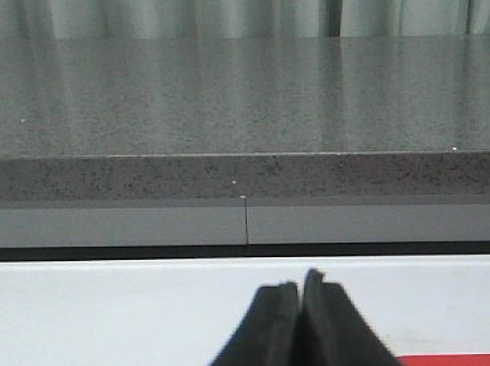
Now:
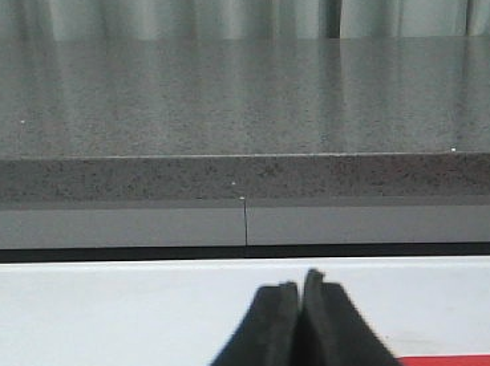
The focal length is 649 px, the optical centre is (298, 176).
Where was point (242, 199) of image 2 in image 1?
[243, 198]
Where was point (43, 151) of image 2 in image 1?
[43, 150]
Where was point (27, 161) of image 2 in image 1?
[27, 159]
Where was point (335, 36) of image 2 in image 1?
[335, 35]
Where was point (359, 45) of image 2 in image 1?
[359, 44]
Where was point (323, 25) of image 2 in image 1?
[323, 24]
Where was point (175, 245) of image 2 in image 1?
[176, 244]
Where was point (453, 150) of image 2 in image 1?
[454, 149]
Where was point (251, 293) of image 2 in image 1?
[251, 293]
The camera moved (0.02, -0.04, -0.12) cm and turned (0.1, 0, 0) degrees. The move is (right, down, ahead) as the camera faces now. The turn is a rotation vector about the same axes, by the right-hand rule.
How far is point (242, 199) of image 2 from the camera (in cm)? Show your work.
Same point in image 1: (243, 198)
Lens distortion: small
Corrected for the turn = (243, 198) rotated by (-0.1, 0, 0) degrees = (243, 199)
Shift in x = 243 − 242 = 1 px, too small to triangulate
Depth by eye ≈ 55.6 cm
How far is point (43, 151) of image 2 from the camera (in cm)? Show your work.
Same point in image 1: (43, 150)
Lens distortion: small
Corrected for the turn = (43, 150) rotated by (-0.1, 0, 0) degrees = (43, 151)
Shift in x = 43 − 43 = 0 px, too small to triangulate
Depth by eye ≈ 55.9 cm
